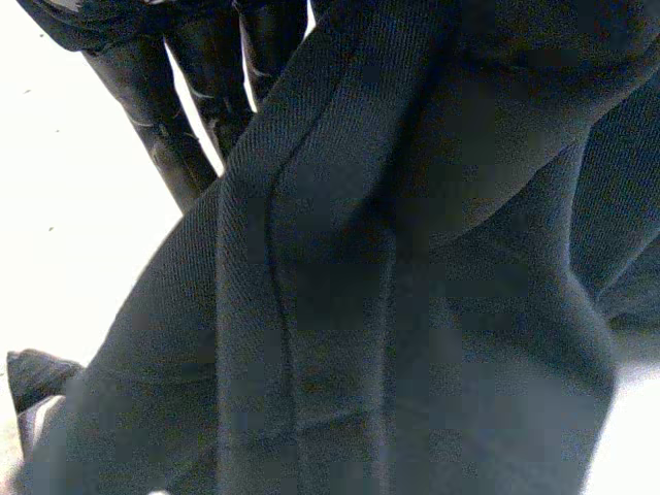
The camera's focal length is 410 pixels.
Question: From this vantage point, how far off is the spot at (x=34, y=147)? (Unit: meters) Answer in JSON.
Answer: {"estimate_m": 0.487}

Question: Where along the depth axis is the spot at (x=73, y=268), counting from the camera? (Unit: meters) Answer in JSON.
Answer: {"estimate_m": 0.530}

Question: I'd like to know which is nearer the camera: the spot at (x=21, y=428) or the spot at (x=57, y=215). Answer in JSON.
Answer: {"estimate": "spot at (x=21, y=428)"}

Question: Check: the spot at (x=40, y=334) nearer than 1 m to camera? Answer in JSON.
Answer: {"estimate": true}

